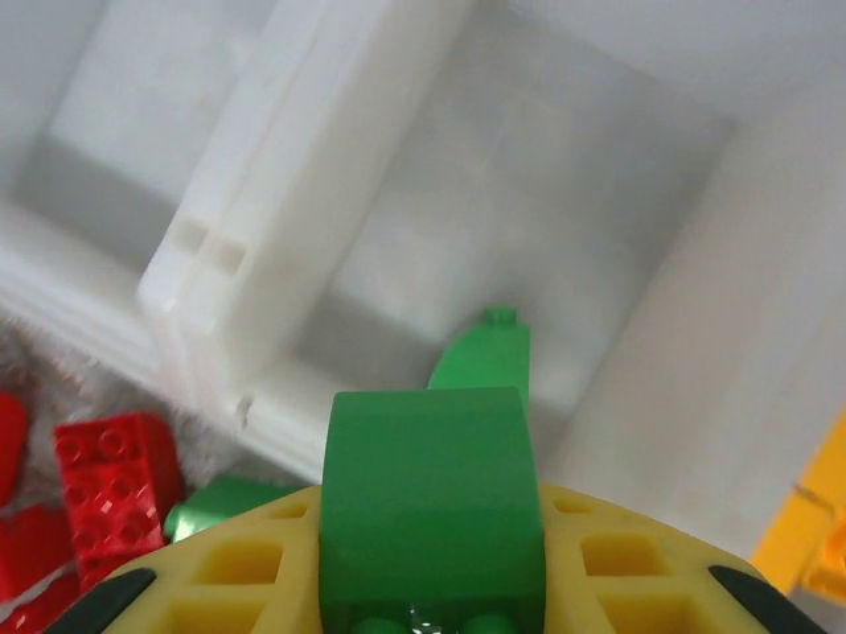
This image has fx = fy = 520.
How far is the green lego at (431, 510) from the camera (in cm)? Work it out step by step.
Actual span ≈ 3.3 cm
Edge pixels: (321, 510), (539, 510)
Apparent span = 539 − 321 = 218 px
Depth = focal length × actual span ÷ apparent span = 520 × 3.3 ÷ 218 = 7.9 cm
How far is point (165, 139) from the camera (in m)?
0.187
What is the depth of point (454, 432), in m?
0.086
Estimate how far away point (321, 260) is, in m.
0.160
